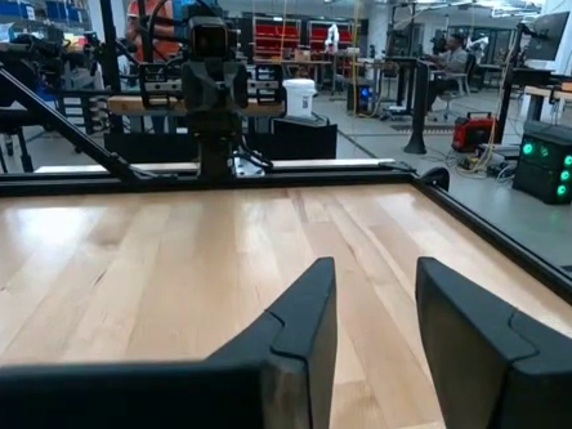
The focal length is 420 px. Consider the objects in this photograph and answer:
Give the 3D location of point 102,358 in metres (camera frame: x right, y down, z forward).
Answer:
(-0.146, 0.116, 0.350)

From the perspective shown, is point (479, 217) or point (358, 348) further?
point (479, 217)

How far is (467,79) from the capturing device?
520.3cm

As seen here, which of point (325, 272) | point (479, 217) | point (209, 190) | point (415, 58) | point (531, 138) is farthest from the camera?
point (415, 58)

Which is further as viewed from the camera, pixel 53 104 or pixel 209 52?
pixel 53 104

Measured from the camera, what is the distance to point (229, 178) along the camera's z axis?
0.759m

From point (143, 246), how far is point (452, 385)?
0.511 meters

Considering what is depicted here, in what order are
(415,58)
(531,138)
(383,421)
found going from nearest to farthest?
(383,421) → (531,138) → (415,58)

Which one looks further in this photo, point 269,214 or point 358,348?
point 269,214

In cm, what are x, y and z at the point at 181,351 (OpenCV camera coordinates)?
(-8.5, 11.3, 35.5)

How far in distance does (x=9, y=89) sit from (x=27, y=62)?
53.17 inches

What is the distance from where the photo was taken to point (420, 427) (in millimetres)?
273

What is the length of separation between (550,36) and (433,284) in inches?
179.40

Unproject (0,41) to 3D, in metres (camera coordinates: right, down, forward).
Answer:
(-1.083, -0.661, 1.709)

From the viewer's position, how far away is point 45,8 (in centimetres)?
391.8

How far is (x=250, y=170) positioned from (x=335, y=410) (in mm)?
554

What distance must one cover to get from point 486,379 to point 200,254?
0.479m

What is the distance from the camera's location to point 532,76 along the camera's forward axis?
3.590 metres

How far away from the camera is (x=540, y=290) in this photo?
1.397 ft

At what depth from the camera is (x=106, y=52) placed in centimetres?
226.6

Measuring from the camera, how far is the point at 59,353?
1.170 feet

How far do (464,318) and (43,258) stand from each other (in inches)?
21.51

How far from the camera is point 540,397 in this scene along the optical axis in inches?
1.93
